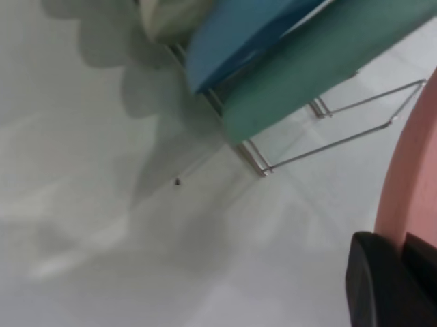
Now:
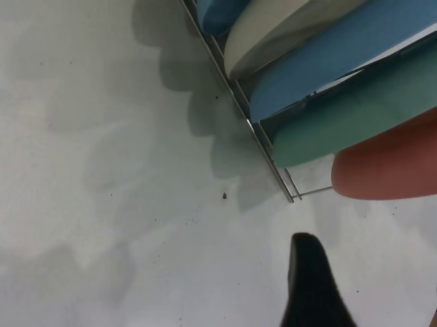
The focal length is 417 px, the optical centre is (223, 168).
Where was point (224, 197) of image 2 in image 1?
[177, 184]
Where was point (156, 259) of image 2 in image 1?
[98, 267]
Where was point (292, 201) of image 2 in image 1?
[264, 176]
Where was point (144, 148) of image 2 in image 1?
[69, 142]
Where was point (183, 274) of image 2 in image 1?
[134, 278]
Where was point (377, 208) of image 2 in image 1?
[370, 167]
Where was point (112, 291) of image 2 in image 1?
[46, 311]
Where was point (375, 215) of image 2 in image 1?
[368, 175]
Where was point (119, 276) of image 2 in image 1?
[53, 293]
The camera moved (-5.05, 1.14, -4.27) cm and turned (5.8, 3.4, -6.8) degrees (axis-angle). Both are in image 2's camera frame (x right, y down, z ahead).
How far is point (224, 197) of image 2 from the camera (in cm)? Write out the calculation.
Match in image 1: (177, 184)
Lens distortion: small
With the camera's turn undone = (177, 184) rotated by (-5.8, -3.4, 6.8) degrees = (147, 220)
Shift in x = 147 - 224 = -77 px
Pixels from centre = 147 - 223 = -76 px
Depth = (focal length * move right - pixels from centre * move ahead) / shift = (417 * (-5.05) - (-76) * (-4.27)) / (-77) = (-2105.85 - 324.52) / (-77) = -2430.37 / (-77) = 31.6 cm
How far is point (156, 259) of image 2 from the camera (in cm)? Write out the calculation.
Match in image 1: (98, 267)
Lens distortion: small
With the camera's turn undone = (98, 267) rotated by (-5.8, -3.4, 6.8) degrees = (52, 297)
Shift in x = 52 - 156 = -104 px
Pixels from centre = 52 - 223 = -171 px
Depth = (focal length * move right - pixels from centre * move ahead) / shift = (417 * (-5.05) - (-171) * (-4.27)) / (-104) = (-2105.85 - 730.17) / (-104) = -2836.02 / (-104) = 27.3 cm
